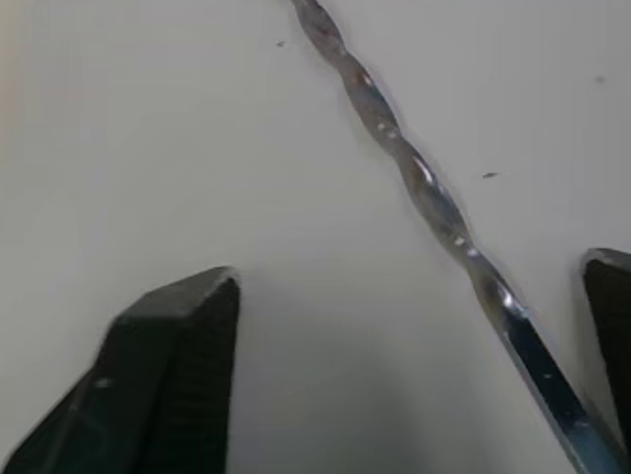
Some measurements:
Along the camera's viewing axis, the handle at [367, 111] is 11.8 centimeters out.
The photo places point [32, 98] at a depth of 12.4 centimeters.
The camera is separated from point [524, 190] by 10.9 centimeters.
